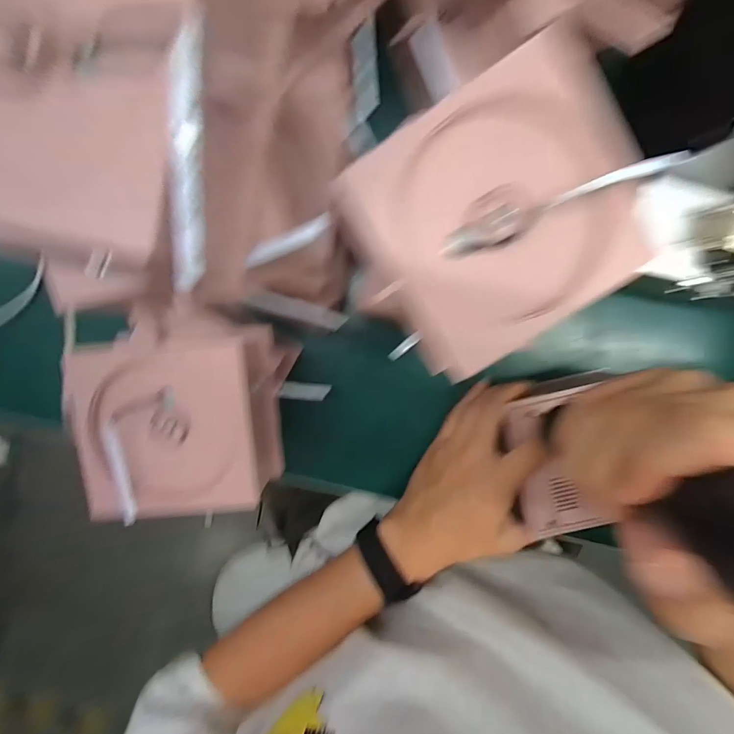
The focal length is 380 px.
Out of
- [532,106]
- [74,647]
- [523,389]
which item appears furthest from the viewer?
[74,647]

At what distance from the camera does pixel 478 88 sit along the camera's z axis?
0.16m

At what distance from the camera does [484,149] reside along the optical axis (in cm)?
16.6

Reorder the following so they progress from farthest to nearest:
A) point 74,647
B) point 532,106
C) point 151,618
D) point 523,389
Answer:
1. point 151,618
2. point 74,647
3. point 523,389
4. point 532,106

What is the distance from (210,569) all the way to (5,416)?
962 millimetres

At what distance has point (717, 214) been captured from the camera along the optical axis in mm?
236

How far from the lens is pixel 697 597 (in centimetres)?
11.8

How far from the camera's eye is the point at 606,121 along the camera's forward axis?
0.525 ft

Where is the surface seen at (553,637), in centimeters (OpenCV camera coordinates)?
(13.7, 19.9, 28.3)

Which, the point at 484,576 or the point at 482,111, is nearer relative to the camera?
the point at 482,111

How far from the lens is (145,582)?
3.374 ft

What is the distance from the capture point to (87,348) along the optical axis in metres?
0.31

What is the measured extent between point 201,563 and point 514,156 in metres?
1.32

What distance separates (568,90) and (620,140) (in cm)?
3.0

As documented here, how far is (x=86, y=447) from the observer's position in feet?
0.76

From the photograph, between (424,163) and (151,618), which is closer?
(424,163)

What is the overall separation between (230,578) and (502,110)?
1.20m

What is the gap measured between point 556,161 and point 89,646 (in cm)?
136.4

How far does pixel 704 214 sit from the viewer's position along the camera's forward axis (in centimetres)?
23.8

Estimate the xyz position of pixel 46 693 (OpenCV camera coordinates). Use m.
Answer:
(-0.774, 0.788, 0.926)

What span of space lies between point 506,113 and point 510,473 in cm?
23.1

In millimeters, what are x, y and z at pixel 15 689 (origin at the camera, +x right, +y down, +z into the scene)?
(-831, 761, 907)

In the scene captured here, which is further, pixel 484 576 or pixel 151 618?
pixel 151 618
